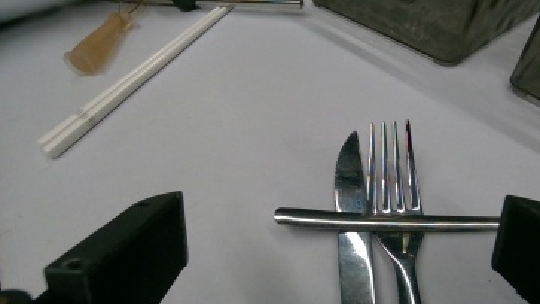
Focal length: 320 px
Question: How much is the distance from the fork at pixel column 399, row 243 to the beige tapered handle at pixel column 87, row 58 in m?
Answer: 0.27m

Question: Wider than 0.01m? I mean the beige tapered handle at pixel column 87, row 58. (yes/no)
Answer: yes

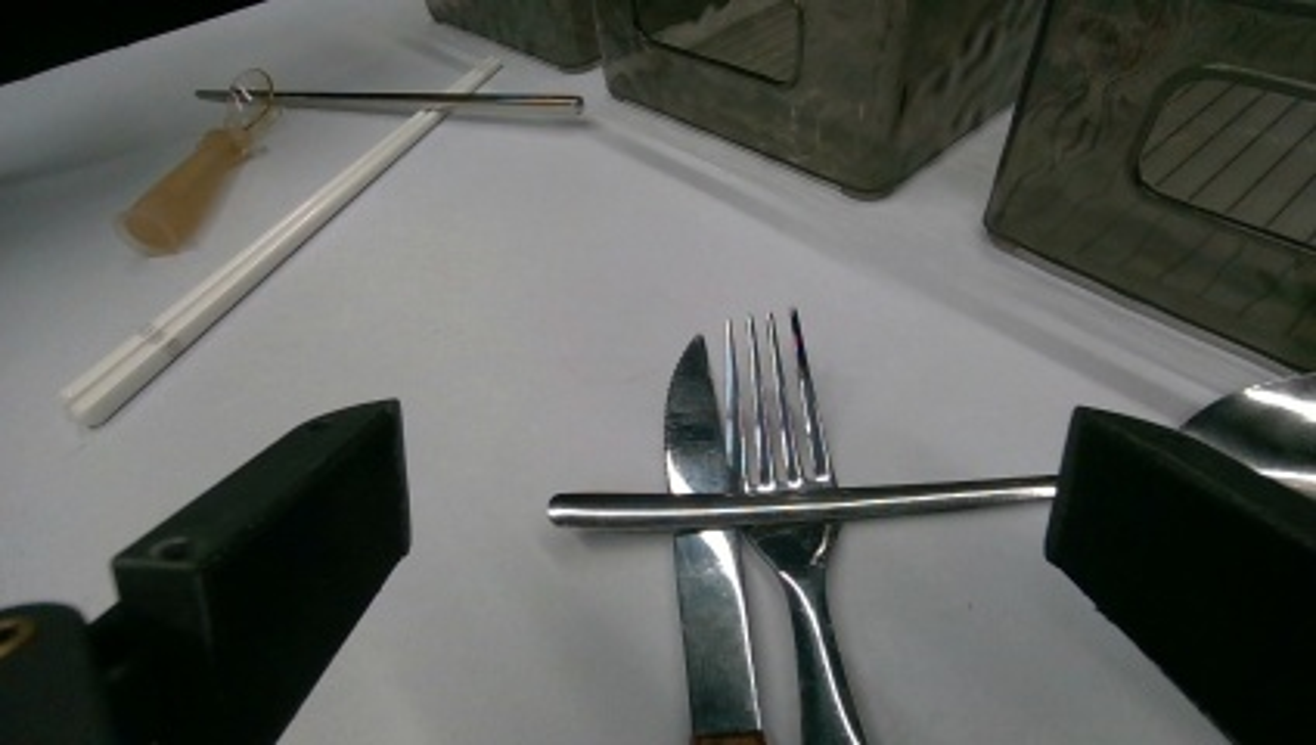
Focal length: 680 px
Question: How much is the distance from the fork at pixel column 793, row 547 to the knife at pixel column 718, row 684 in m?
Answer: 0.03m

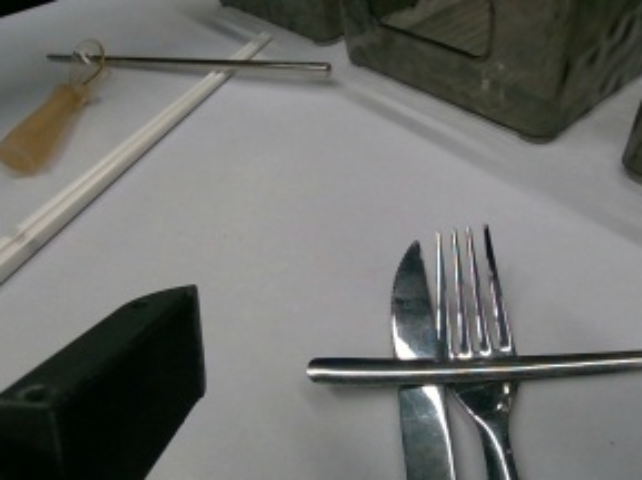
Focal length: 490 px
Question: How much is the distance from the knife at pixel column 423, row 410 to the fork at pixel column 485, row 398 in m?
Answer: 0.02m

